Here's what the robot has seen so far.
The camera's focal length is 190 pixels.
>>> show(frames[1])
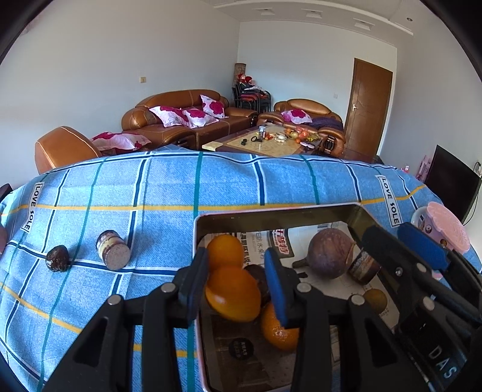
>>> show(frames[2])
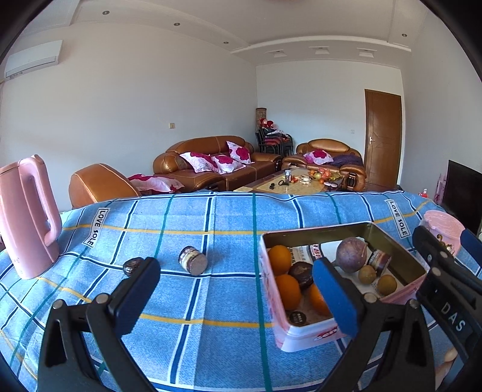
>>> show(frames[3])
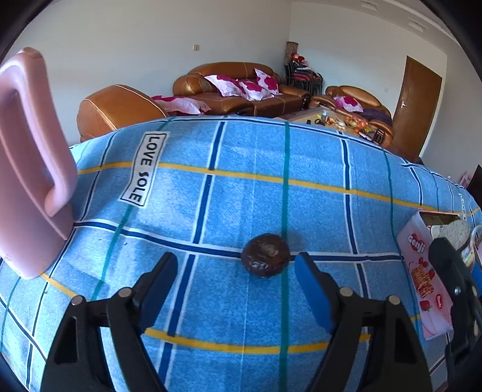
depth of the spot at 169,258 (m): 0.099
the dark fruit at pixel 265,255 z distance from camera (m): 0.129
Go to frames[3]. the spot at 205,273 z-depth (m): 0.139
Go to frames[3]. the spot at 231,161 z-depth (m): 0.191
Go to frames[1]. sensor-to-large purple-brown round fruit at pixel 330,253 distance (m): 0.139
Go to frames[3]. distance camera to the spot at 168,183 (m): 0.178
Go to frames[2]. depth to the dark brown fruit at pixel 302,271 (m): 0.195
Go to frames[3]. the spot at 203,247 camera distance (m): 0.156
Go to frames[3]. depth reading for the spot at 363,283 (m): 0.128
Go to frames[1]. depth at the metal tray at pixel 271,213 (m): 0.182
